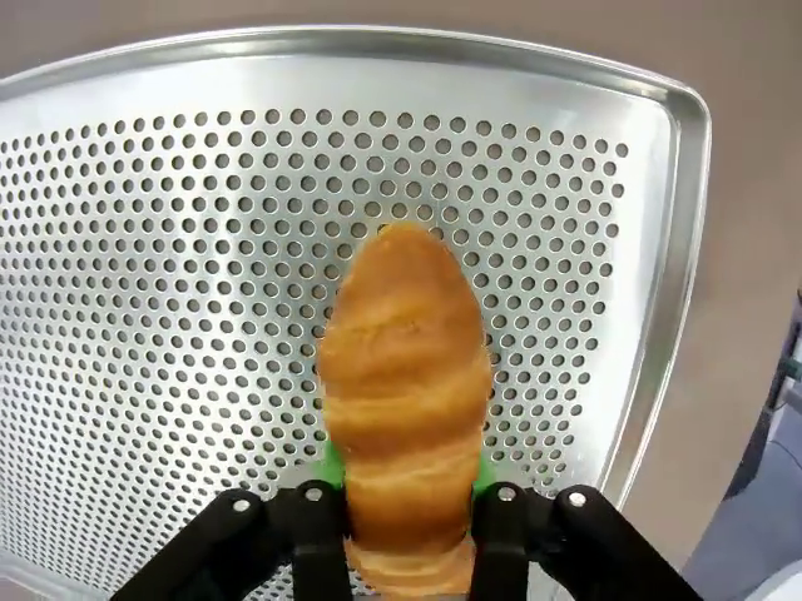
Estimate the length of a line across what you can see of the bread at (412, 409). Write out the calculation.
Actual span ≈ 4.1 cm
Opposite edges: (325, 421), (487, 400)
Span in pixels = √((487 - 325)² + (421 - 400)²) = 163 px
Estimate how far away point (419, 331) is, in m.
0.103
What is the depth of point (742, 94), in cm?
12.7
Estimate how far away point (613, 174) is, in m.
0.137
